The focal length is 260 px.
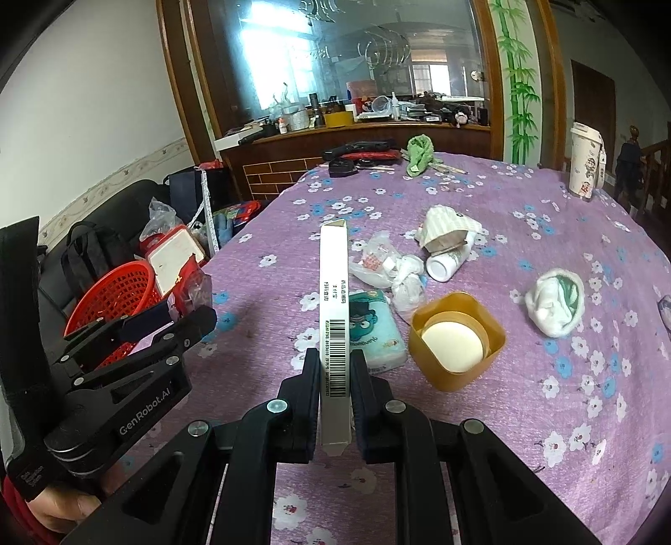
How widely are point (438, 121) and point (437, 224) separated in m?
0.720

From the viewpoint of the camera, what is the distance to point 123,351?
0.820ft

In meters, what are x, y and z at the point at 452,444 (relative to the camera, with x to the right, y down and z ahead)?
(0.037, 0.047, 0.062)

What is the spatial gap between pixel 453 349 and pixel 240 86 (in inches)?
59.83

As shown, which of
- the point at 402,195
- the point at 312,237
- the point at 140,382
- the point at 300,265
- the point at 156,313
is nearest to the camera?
the point at 140,382

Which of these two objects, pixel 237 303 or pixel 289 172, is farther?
pixel 289 172

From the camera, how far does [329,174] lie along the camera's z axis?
0.576m

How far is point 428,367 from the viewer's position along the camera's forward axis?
169mm

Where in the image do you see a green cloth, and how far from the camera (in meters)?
[419,154], 0.522 meters

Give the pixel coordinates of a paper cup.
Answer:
(585, 165)

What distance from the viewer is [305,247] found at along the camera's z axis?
1.128 ft

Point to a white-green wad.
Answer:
(553, 302)

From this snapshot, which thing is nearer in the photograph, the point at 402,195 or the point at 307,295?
the point at 307,295

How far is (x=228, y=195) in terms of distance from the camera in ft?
3.981

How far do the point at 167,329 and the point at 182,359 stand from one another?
0.091 feet

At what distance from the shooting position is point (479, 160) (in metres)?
0.566

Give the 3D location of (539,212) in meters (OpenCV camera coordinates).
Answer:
(0.375, -0.138, 0.333)

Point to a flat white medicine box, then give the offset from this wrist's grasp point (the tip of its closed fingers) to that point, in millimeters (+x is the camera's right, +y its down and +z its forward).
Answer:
(334, 302), offset (1, -30, -7)

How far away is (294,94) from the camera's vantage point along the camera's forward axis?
3.029ft

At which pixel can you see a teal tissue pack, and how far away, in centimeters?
[374,330], 19.8 centimeters

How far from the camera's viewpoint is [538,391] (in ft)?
0.462

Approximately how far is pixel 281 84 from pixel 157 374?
4.295ft
